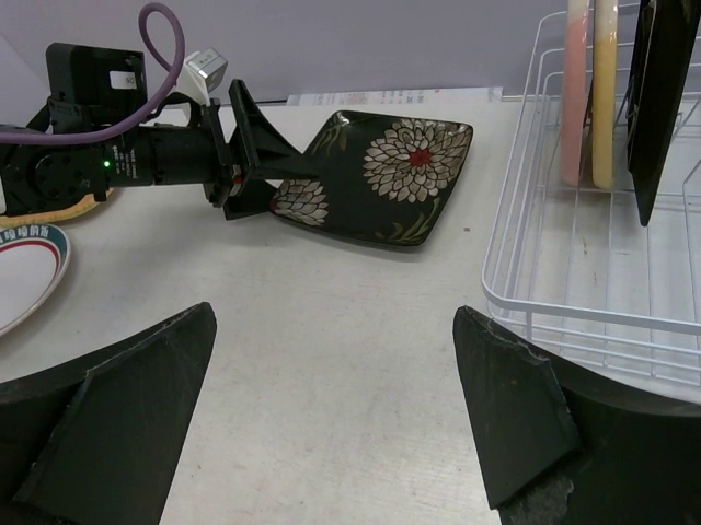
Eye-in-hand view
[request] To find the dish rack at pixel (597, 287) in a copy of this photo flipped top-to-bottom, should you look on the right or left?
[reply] right
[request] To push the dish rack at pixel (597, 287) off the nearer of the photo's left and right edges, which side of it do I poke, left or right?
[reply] left
